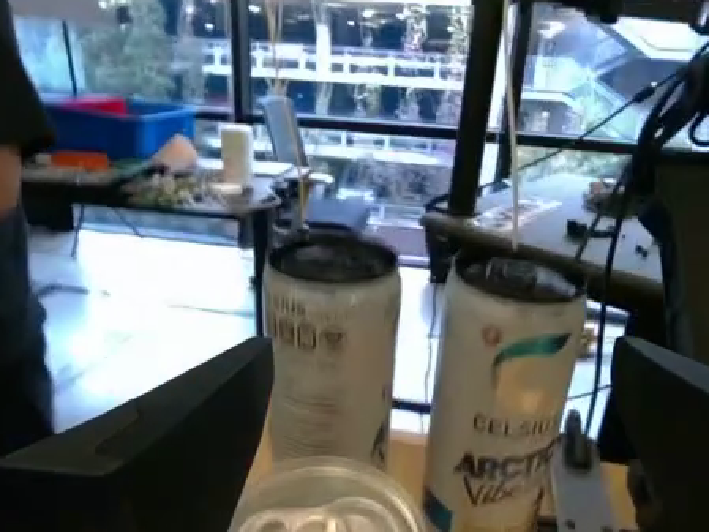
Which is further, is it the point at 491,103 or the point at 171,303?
the point at 171,303

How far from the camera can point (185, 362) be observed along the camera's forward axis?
2.19 m

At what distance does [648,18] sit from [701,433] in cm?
88.7

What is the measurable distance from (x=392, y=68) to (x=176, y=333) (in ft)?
6.14

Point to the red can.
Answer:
(326, 509)

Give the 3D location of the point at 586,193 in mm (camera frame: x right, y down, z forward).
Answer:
(452, -141, 964)

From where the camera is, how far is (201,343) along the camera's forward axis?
2.33 metres

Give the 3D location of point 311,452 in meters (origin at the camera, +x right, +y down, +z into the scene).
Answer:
(-0.018, 0.081, 0.222)

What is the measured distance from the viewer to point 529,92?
10.146 feet

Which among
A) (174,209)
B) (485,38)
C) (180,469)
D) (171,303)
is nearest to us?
(180,469)

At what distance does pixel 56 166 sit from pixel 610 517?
203.2 cm

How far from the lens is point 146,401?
77mm

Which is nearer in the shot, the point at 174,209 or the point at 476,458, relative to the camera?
the point at 476,458

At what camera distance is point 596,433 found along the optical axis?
0.52m

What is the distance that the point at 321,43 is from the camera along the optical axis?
9.579 ft

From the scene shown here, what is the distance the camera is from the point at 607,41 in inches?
115.94

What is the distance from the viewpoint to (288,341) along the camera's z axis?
0.669ft

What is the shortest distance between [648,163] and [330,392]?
381mm
